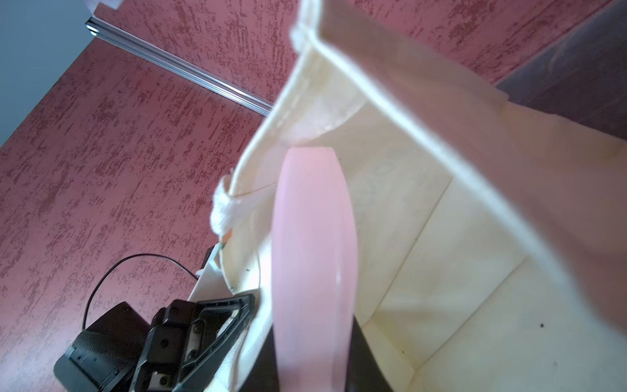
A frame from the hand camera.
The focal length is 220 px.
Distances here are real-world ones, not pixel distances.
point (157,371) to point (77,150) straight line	66.1 centimetres
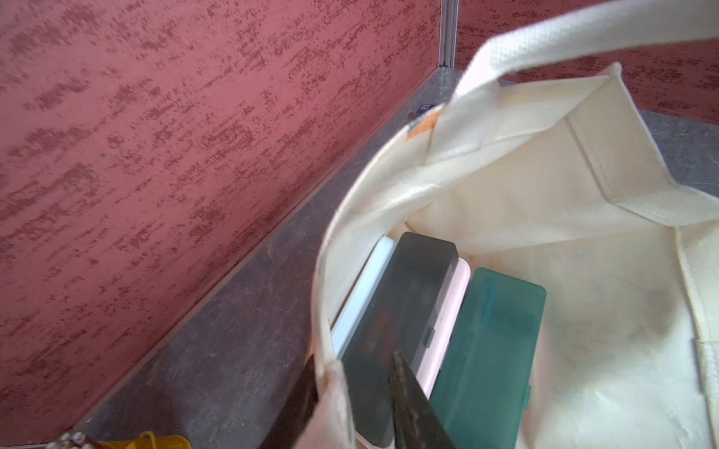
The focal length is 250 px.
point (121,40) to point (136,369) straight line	49.3 centimetres
